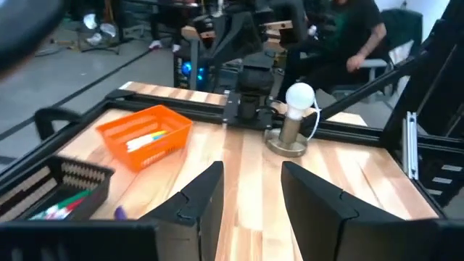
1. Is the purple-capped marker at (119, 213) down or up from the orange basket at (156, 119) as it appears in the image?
down
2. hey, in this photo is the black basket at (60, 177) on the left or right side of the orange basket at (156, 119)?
left
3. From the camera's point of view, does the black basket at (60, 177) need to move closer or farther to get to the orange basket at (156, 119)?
farther
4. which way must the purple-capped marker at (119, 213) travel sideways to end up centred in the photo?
right
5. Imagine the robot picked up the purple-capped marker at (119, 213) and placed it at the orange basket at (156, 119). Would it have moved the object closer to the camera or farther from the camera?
farther
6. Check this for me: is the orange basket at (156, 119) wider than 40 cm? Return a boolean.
false
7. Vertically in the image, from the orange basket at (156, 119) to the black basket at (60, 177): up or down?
down
